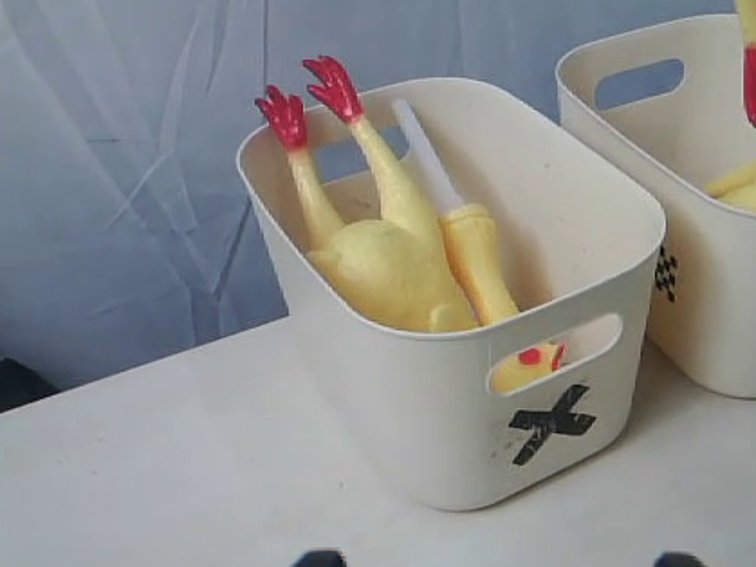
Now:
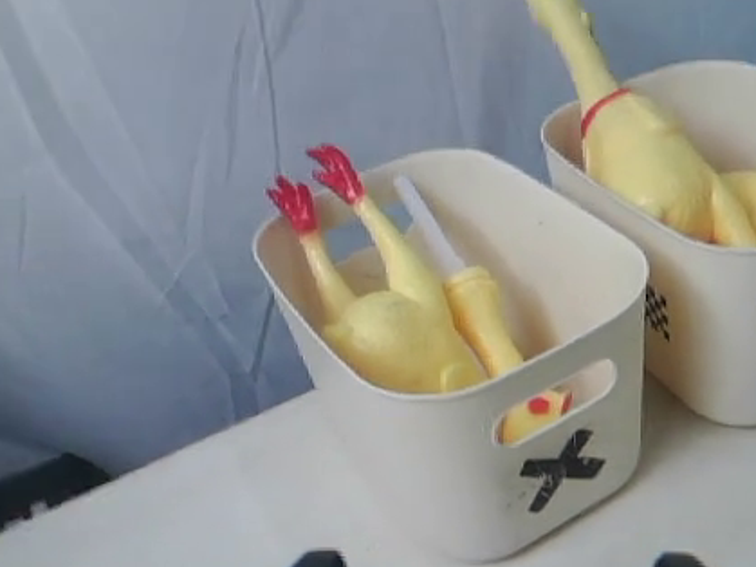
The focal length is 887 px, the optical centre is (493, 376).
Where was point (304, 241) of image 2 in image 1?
[292, 157]
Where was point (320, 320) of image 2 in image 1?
[305, 243]
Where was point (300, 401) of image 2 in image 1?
[273, 327]
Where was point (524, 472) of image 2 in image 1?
[513, 423]
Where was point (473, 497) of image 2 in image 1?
[458, 447]
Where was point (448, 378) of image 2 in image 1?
[438, 317]
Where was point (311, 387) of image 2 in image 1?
[285, 313]
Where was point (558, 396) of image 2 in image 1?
[551, 348]
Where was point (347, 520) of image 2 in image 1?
[320, 458]
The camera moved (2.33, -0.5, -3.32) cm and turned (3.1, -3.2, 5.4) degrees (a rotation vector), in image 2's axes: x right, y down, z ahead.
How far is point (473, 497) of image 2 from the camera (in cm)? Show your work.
Same point in image 1: (458, 447)
Lens distortion: small
With the camera's turn undone = (458, 447) rotated by (-3.1, 3.2, -5.4) degrees = (517, 496)
Parallax in x = 517 - 473 = 44 px
Pixels from centre = 517 - 493 = 24 px
Depth = (focal length · move right - pixels from centre · move ahead) / parallax = (887 · 2.33 - 24 · (-3.32)) / 44 = (2066.71 - (-79.68)) / 44 = 2146.39 / 44 = 48.8 cm
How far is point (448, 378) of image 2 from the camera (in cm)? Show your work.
Same point in image 1: (438, 317)
Lens distortion: small
With the camera's turn undone = (438, 317) rotated by (-3.1, 3.2, -5.4) degrees = (485, 368)
Parallax in x = 485 - 448 = 37 px
Pixels from centre = 485 - 493 = -8 px
Depth = (focal length · move right - pixels from centre · move ahead) / parallax = (887 · 2.33 - (-8) · (-3.32)) / 37 = (2066.71 - 26.56) / 37 = 2040.15 / 37 = 55.1 cm
